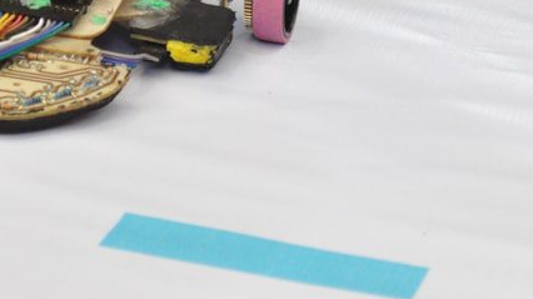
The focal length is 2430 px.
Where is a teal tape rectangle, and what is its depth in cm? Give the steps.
Position in the image: (263, 258)
Edge pixels: (109, 230), (418, 284)
Apparent span = √((418 − 109)² + (284 − 230)²) = 314 px
True span ≈ 12.0 cm
Depth = focal length × true span / apparent span = 2430 × 12.0 / 314 = 92.9 cm
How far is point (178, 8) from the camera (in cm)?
104.0
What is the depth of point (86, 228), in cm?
94.0
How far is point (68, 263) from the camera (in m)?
0.921
